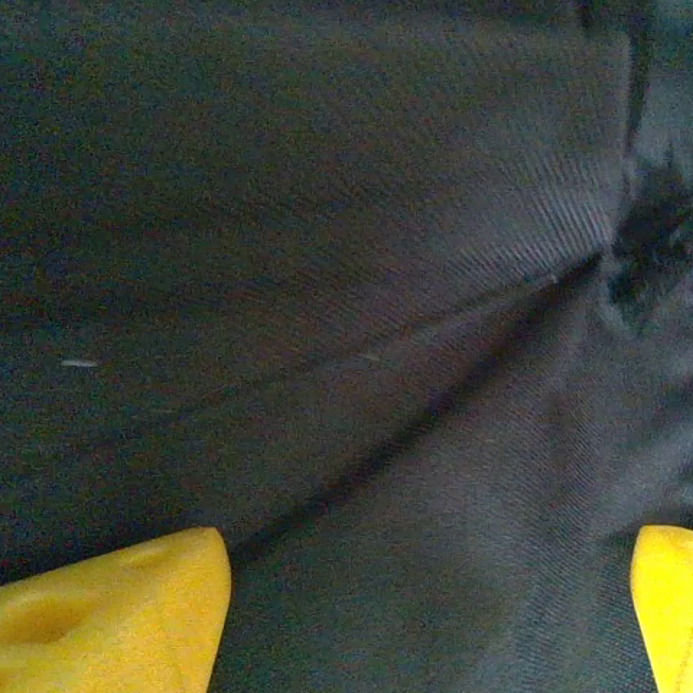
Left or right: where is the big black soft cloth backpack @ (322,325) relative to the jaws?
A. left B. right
A
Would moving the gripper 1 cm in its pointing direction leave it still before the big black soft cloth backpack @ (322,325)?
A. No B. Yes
B
